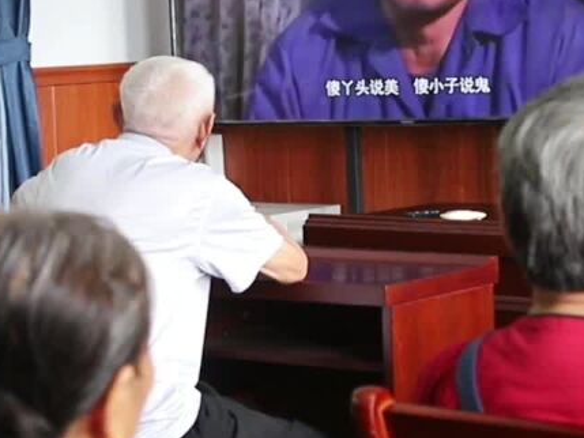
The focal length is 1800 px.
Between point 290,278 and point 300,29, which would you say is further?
point 300,29

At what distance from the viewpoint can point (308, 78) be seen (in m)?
6.71

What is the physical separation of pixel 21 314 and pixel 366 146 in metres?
5.93

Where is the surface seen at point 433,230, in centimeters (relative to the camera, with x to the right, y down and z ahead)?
(33, 3, 423)

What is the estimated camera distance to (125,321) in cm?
112

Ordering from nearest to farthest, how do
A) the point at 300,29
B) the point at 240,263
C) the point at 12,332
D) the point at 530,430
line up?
the point at 12,332
the point at 530,430
the point at 240,263
the point at 300,29

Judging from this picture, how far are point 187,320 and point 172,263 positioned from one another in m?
0.10

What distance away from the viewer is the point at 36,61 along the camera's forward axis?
22.4ft

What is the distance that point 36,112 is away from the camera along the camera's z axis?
666cm

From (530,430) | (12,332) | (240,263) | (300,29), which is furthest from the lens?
(300,29)

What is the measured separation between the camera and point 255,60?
269 inches

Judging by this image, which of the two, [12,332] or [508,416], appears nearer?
[12,332]

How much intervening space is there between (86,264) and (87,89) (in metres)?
6.04

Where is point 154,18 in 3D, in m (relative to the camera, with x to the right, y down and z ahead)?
(-0.56, -0.82, 7.33)

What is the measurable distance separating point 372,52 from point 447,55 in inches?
11.9

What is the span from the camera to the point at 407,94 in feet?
21.3

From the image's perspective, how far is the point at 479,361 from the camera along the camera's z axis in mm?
1747

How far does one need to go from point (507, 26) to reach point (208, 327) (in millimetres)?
2844

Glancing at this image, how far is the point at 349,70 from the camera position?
6.60 m

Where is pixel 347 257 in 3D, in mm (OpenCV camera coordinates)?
(110, 77, 3560)

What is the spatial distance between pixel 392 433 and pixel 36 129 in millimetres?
5213

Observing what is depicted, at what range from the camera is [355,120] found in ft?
21.8
